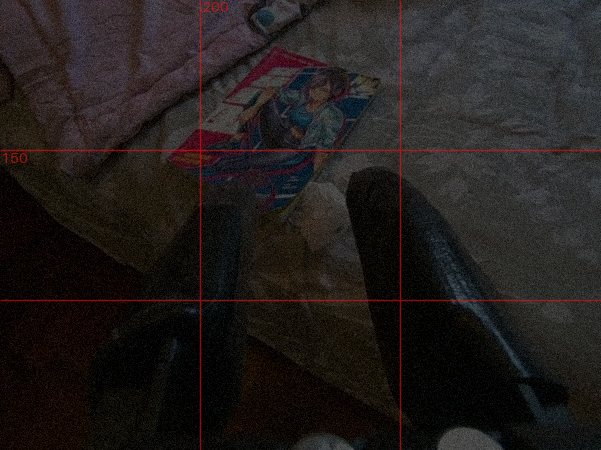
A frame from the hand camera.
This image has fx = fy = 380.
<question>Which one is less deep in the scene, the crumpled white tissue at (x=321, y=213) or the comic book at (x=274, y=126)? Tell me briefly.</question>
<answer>It's the crumpled white tissue.</answer>
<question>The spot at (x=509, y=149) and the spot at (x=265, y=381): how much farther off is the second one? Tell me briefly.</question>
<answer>About 30.6 cm further away.</answer>
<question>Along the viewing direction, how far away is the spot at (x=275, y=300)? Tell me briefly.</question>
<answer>The depth is 37.7 cm.</answer>
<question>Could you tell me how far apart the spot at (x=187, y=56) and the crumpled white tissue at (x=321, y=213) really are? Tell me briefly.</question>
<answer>Straight line: 28.4 cm.</answer>
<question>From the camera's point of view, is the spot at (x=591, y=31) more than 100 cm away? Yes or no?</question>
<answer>no</answer>
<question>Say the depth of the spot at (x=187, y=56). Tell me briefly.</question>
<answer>About 46.0 cm.</answer>
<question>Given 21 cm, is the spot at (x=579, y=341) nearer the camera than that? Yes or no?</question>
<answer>no</answer>
